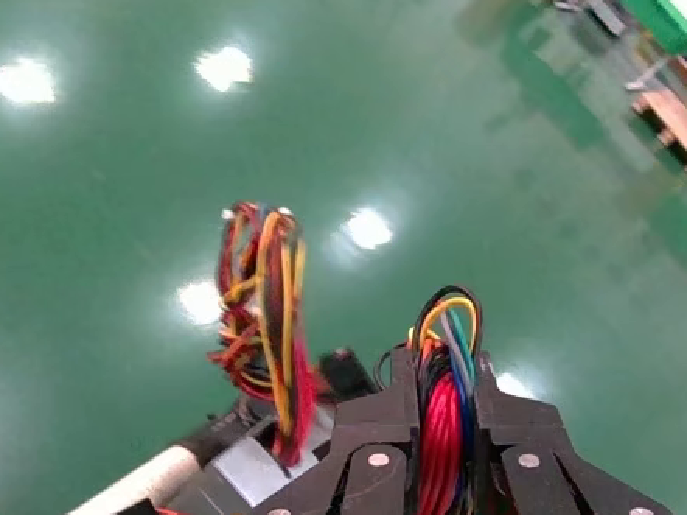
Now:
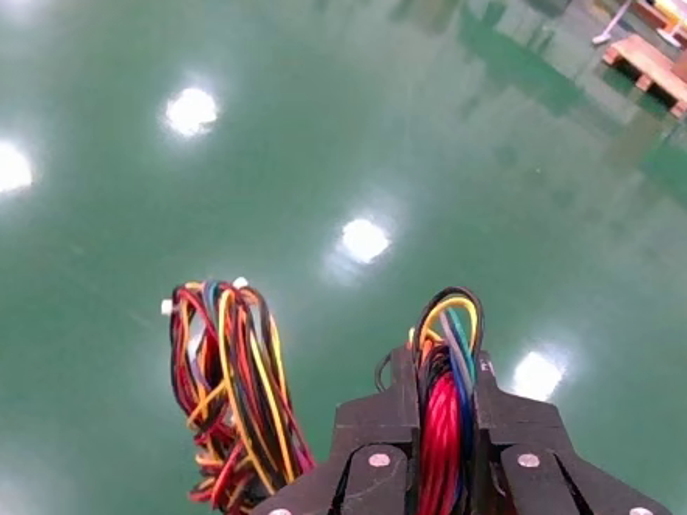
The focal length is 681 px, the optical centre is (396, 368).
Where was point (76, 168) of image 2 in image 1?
[113, 99]
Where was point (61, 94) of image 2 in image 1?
[112, 25]
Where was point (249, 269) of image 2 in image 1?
hidden
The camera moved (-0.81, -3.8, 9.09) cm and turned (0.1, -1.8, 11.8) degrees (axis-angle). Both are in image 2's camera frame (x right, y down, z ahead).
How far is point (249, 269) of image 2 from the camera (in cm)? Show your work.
In image 1: hidden, so can't triangulate
Depth by eye ≈ 183.3 cm
